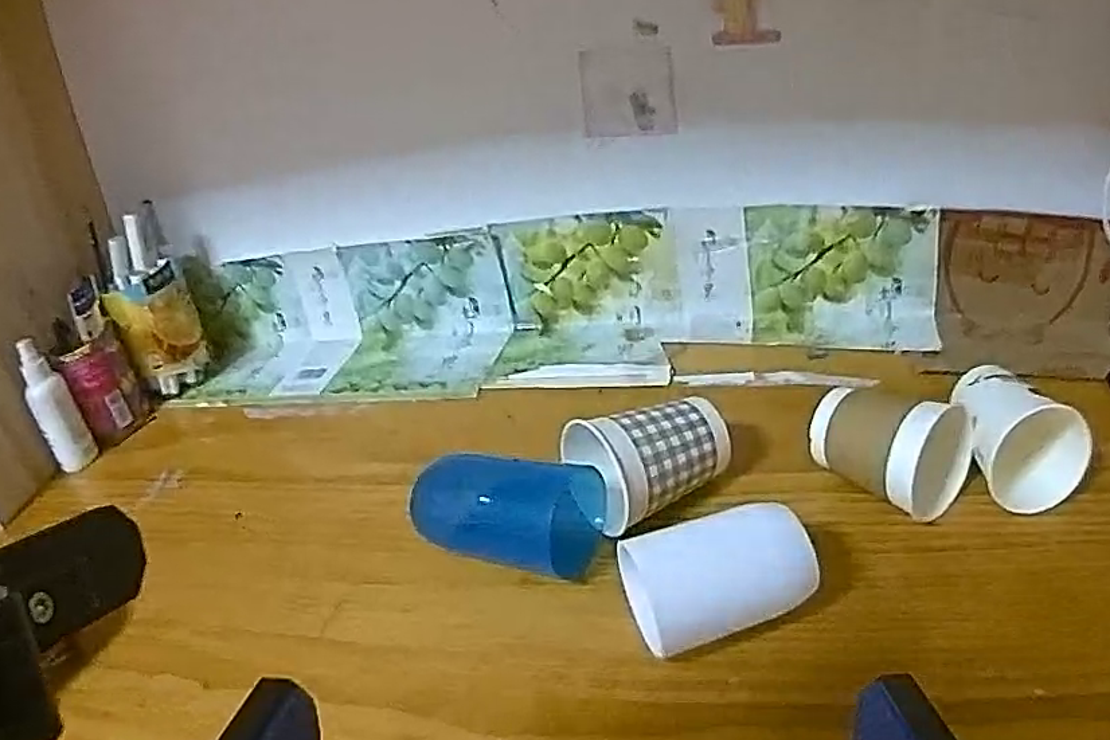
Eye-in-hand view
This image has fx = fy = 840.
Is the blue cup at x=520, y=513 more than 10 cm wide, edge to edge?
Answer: Nope
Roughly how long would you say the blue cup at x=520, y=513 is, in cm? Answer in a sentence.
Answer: I'd guess 11.0 cm.
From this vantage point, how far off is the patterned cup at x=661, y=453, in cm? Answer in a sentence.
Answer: The depth is 47.9 cm.
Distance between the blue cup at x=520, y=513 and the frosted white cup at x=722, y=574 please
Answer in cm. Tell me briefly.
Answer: Around 11.7 cm, point to point.
